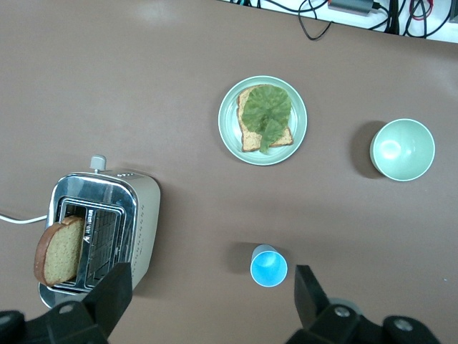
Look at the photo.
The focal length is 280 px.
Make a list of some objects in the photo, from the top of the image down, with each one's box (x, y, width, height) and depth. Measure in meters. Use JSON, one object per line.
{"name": "light green plate", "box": [218, 76, 89, 90], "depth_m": 0.637}
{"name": "bread slice", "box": [237, 85, 56, 67], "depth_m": 0.628}
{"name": "green lettuce leaf", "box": [242, 85, 49, 68], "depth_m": 0.617}
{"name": "light green bowl", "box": [370, 119, 65, 62], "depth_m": 0.637}
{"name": "silver toaster", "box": [39, 155, 121, 152], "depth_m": 0.475}
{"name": "bread slice", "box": [34, 216, 50, 70], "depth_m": 0.448}
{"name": "blue cup", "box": [250, 244, 38, 43], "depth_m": 0.626}

